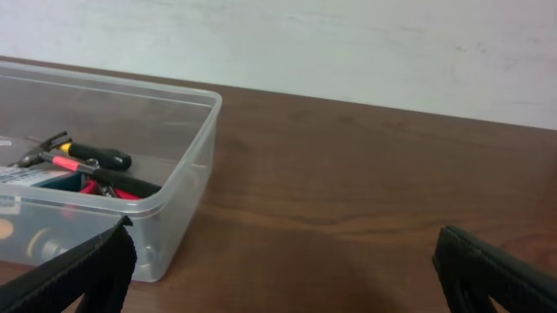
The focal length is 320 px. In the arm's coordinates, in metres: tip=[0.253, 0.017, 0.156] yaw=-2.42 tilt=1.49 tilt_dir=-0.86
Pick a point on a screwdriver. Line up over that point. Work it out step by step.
Screwdriver: at (115, 160)
Going straight down, the gripper lands: below the picture
Error right in the picture ≈ -0.186 m
Error up in the picture ≈ 0.242 m
Picture right, in the arm's axes = (cos(yaw), sin(yaw)) = (cos(-2.42), sin(-2.42)) = (-0.751, -0.661)
Picture up, in the arm's axes = (-sin(yaw), cos(yaw)) = (0.661, -0.751)
Move = error right × picture right + error up × picture up = -0.186 × (-0.751, -0.661) + 0.242 × (0.661, -0.751) = (0.300, -0.059) m
New position = tip + move = (0.253, 0.017) + (0.300, -0.059) = (0.553, -0.042) m
Distance to move = √(0.300² + (-0.059)²) = 0.306 m
Lined up before moving (within 0.02 m)? 0.306 ≥ 0.02, so no
